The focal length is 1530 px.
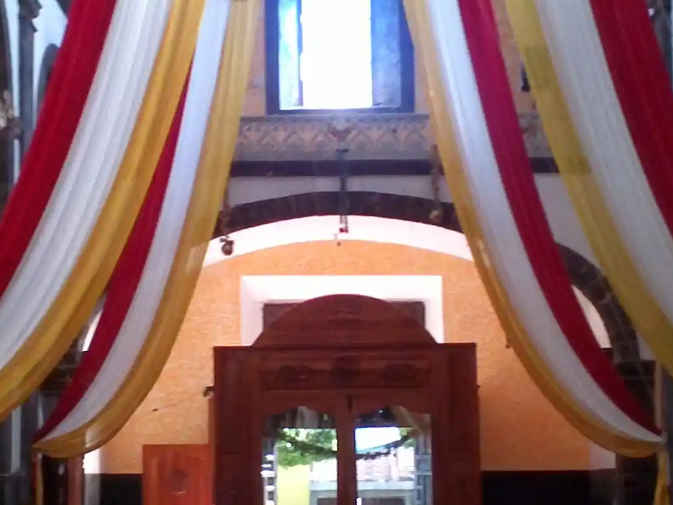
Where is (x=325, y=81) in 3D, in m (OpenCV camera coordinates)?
(-0.12, -1.92, 17.30)

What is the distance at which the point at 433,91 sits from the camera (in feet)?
31.1

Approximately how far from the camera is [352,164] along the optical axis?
16.3 meters

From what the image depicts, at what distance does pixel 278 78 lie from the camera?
17.3m

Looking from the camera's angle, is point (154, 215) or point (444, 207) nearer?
point (154, 215)

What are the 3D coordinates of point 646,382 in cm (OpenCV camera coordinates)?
(315, 132, 1563)

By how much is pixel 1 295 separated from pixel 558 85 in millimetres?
2613

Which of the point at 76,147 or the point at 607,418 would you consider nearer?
the point at 76,147

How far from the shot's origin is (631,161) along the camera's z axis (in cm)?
690

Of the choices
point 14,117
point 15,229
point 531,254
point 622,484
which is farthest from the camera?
point 622,484

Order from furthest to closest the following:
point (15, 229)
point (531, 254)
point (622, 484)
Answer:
point (622, 484)
point (531, 254)
point (15, 229)

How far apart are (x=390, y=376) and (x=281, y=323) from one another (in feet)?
4.77

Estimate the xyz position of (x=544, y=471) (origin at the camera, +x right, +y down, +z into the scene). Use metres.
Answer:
(2.69, 2.83, 19.80)

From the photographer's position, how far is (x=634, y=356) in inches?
619

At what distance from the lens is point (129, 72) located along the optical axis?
6.68 m

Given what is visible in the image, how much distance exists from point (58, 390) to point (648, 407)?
19.8 ft

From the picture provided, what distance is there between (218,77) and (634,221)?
3221mm

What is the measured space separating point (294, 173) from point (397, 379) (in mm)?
3274

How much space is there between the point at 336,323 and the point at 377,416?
1.26 m

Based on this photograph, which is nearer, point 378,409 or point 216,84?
point 216,84

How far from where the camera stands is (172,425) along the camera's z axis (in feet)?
65.4

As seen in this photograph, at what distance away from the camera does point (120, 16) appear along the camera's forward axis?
6.71 m

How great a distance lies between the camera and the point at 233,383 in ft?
59.9
